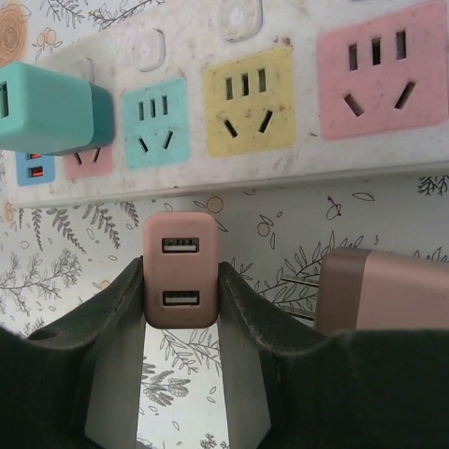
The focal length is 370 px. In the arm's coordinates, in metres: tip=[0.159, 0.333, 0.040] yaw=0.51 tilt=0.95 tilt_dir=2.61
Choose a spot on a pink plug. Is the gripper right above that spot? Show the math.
Pink plug: at (180, 244)
Spot straight below the gripper: (221, 259)
Error right in the image ≈ 0.013 m (measured in the arm's xy plane; from this camera angle, the point appears left of the landing spot)
Error up in the image ≈ 0.013 m
Image right, in the arm's axes = (cos(yaw), sin(yaw)) = (cos(0.51), sin(0.51)) = (0.873, 0.488)
Image up, in the arm's axes = (-sin(yaw), cos(yaw)) = (-0.488, 0.873)
Move = error right * image right + error up * image up = 0.013 * (0.873, 0.488) + 0.013 * (-0.488, 0.873) = (0.005, 0.018) m
Target = tip + move = (0.159, 0.333) + (0.005, 0.018) = (0.164, 0.351) m
Length of the move = sqrt(0.005^2 + 0.018^2) = 0.019 m
Lined up (within 0.02 m)? 0.019 < 0.02, so yes
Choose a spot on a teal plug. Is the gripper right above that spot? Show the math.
Teal plug: at (32, 108)
Spot straight below the gripper: (221, 259)
Error right in the image ≈ -0.035 m
Error up in the image ≈ 0.061 m
Image right, in the arm's axes = (cos(yaw), sin(yaw)) = (cos(0.51), sin(0.51)) = (0.873, 0.488)
Image up, in the arm's axes = (-sin(yaw), cos(yaw)) = (-0.488, 0.873)
Move = error right * image right + error up * image up = -0.035 * (0.873, 0.488) + 0.061 * (-0.488, 0.873) = (-0.060, 0.036) m
Target = tip + move = (0.159, 0.333) + (-0.060, 0.036) = (0.099, 0.369) m
Length of the move = sqrt((-0.060)^2 + 0.036^2) = 0.070 m
Lined up (within 0.02 m)? 0.070 >= 0.02, so no
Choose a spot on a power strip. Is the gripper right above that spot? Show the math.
Power strip: at (195, 37)
Spot straight below the gripper: (221, 259)
Error right in the image ≈ 0.005 m (measured in the arm's xy plane; from this camera angle, the point appears left of the landing spot)
Error up in the image ≈ 0.090 m
Image right, in the arm's axes = (cos(yaw), sin(yaw)) = (cos(0.51), sin(0.51)) = (0.873, 0.488)
Image up, in the arm's axes = (-sin(yaw), cos(yaw)) = (-0.488, 0.873)
Move = error right * image right + error up * image up = 0.005 * (0.873, 0.488) + 0.090 * (-0.488, 0.873) = (-0.040, 0.081) m
Target = tip + move = (0.159, 0.333) + (-0.040, 0.081) = (0.119, 0.414) m
Length of the move = sqrt((-0.040)^2 + 0.081^2) = 0.090 m
Lined up (within 0.02 m)? 0.090 >= 0.02, so no
